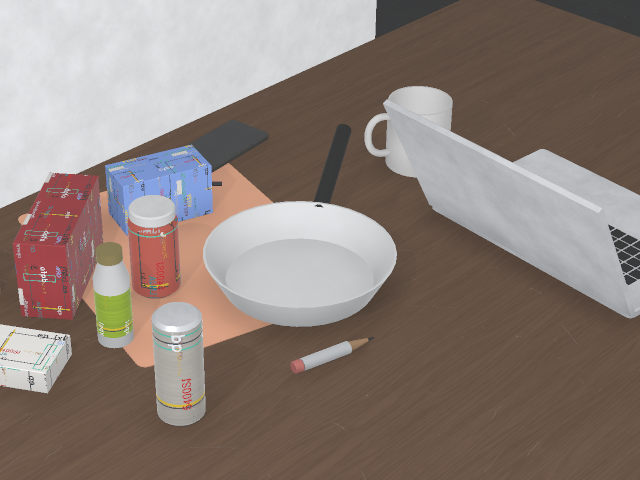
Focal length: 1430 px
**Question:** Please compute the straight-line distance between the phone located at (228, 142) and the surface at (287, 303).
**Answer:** About 41 cm.

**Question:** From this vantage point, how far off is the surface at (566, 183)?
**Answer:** About 198 cm.

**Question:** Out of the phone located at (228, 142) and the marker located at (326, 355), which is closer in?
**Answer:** The marker.

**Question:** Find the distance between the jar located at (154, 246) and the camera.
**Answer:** About 171 cm.

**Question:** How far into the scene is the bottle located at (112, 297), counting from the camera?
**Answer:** About 163 cm.

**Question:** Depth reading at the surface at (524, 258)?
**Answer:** About 183 cm.

